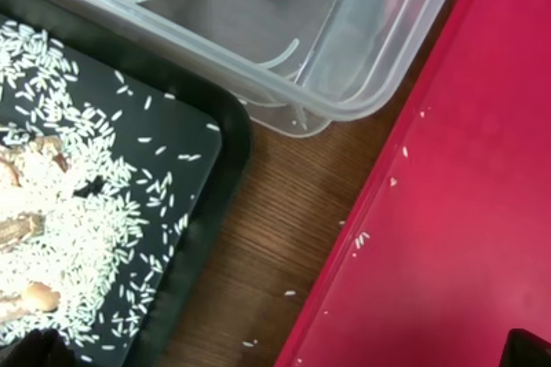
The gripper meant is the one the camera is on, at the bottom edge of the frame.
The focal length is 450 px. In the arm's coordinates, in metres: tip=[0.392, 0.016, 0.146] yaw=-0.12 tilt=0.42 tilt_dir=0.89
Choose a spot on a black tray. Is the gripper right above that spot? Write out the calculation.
Black tray: pixel (197, 223)
Where the gripper would land: (223, 232)
Error right in the picture ≈ -0.012 m
Error up in the picture ≈ 0.003 m
Picture right, in the arm's axes = (cos(yaw), sin(yaw)) = (cos(-0.12), sin(-0.12)) = (0.993, -0.120)
Picture up, in the arm's axes = (-sin(yaw), cos(yaw)) = (0.120, 0.993)
Move = error right × picture right + error up × picture up = -0.012 × (0.993, -0.120) + 0.003 × (0.120, 0.993) = (-0.012, 0.004) m
Goal = tip + move = (0.392, 0.016) + (-0.012, 0.004) = (0.380, 0.020) m
Distance to move = √((-0.012)² + 0.004²) = 0.013 m
Lined up (within 0.02 m)? 0.013 < 0.02, so yes
